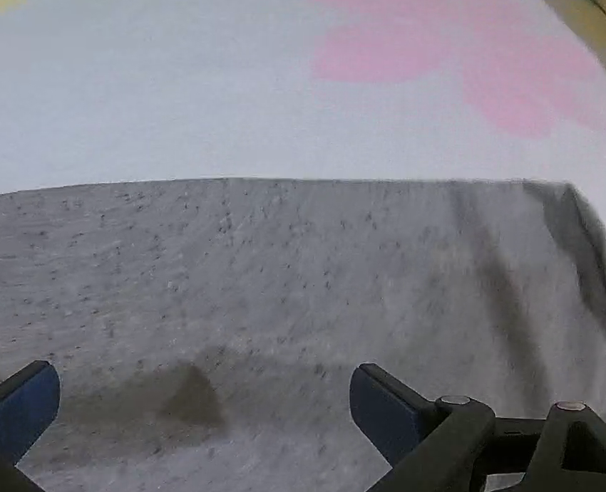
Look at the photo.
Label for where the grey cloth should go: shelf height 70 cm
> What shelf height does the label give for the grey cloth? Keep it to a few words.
70 cm
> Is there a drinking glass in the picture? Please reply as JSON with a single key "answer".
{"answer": "no"}
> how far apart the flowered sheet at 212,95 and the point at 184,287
14.4 centimetres
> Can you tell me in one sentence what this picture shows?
A robot gripper's dark fingers are held over a piece of grey fabric lying on a white cloth with a pink flower pattern.
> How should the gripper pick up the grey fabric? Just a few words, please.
Pinch an edge and lift gently.
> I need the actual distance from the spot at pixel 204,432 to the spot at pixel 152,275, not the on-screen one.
7.9 centimetres
